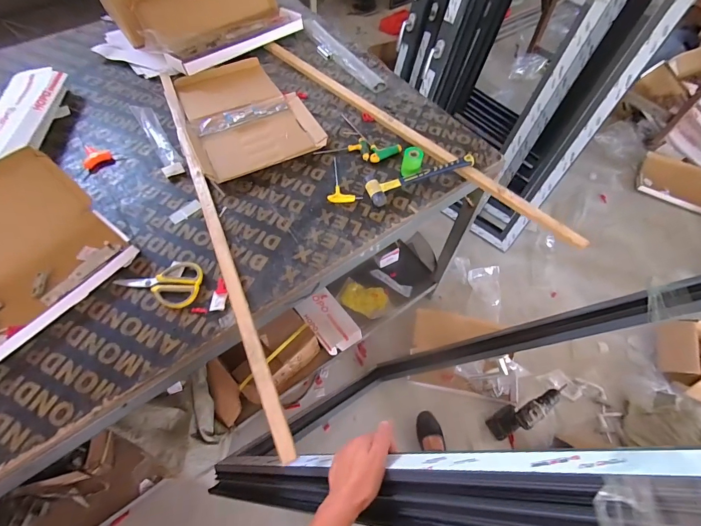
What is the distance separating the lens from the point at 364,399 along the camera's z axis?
1347 millimetres

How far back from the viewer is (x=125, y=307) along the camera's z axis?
0.646m

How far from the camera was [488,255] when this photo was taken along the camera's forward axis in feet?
5.429

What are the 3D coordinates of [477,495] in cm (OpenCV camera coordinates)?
(13.0, 23.9, 35.8)

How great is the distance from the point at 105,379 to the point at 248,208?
0.413 m

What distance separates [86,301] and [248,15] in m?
1.067

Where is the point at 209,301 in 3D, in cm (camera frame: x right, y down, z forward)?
(-26.4, 7.2, 65.2)

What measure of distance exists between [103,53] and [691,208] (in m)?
2.864

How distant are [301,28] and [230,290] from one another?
952 mm

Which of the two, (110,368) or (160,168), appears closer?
(110,368)

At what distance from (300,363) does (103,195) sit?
74.5cm

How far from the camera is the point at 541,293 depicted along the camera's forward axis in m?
1.615

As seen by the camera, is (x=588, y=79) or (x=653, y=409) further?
(x=588, y=79)

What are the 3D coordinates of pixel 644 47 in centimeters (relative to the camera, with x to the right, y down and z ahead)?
(93.5, -68.6, 110.9)

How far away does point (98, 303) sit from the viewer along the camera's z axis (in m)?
0.651

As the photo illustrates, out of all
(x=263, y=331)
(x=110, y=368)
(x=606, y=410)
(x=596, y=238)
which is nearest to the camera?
(x=110, y=368)

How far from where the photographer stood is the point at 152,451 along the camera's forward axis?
1.075 m

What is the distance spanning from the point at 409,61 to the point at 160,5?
1082 mm

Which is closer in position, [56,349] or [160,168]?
[56,349]

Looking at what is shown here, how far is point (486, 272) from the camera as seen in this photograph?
1611 mm

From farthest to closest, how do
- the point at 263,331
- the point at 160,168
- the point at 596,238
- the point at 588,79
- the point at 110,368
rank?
1. the point at 596,238
2. the point at 588,79
3. the point at 263,331
4. the point at 160,168
5. the point at 110,368

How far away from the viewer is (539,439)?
130.6 centimetres

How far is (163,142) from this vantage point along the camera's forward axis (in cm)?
85.2
